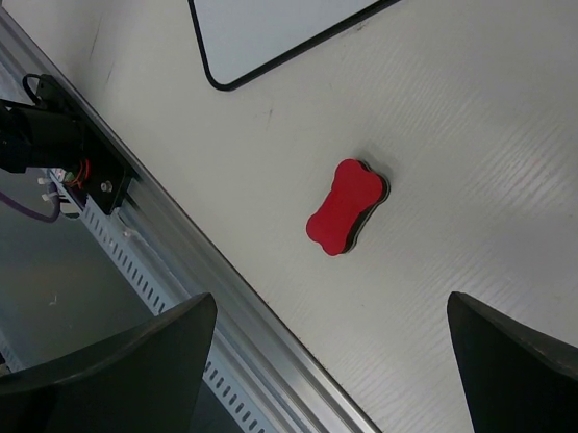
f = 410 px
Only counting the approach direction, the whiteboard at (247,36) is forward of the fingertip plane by 11in.
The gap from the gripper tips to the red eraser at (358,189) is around 6in.
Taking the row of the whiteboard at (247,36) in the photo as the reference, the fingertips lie below it.
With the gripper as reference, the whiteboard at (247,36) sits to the left.
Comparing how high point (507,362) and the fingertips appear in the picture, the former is lower.
